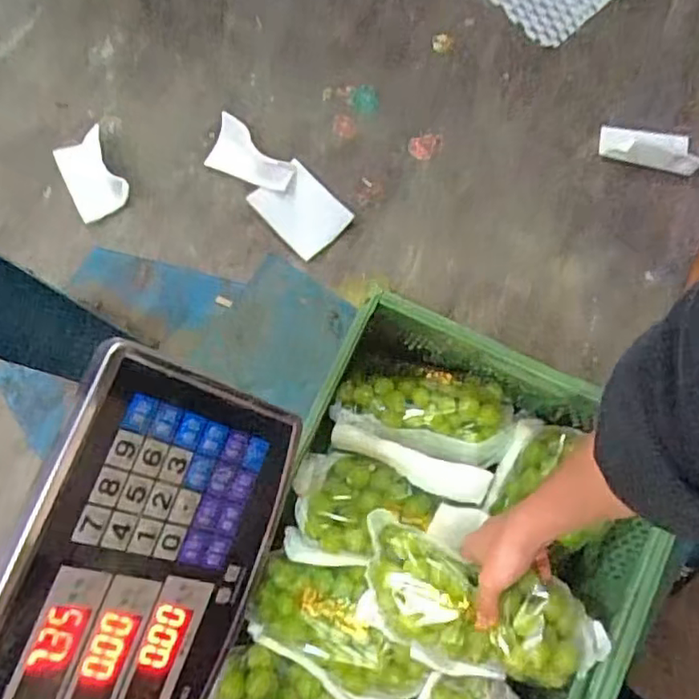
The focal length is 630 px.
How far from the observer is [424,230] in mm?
1570

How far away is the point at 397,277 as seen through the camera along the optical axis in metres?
1.538

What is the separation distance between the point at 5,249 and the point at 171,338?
469mm

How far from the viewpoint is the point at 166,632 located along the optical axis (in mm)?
390

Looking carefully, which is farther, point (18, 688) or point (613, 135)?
point (613, 135)

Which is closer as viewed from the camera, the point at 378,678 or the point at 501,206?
the point at 378,678

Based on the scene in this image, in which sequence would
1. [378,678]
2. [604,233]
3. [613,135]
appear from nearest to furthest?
[378,678]
[604,233]
[613,135]

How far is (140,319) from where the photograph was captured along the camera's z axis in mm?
1135

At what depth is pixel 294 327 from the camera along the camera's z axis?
110.3 centimetres

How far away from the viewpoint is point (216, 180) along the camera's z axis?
1.522m

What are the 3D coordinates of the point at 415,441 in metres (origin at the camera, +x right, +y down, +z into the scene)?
(0.085, 0.118, 0.824)

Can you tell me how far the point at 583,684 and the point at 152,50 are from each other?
1482 mm

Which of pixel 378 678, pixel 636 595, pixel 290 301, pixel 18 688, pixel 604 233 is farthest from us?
pixel 604 233

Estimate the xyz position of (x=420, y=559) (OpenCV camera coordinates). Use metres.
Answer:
(0.080, 0.240, 0.739)

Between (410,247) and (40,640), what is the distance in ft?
4.338

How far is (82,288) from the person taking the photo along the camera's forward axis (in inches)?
43.13

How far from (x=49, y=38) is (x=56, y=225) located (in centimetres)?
42.6

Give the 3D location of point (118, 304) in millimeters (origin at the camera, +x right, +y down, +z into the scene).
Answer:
(-418, -82, 1123)

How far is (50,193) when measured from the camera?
130.4 cm

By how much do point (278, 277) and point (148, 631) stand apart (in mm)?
770

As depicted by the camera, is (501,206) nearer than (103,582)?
No

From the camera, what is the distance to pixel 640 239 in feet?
5.140

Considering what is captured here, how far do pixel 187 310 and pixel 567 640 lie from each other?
2.664 feet
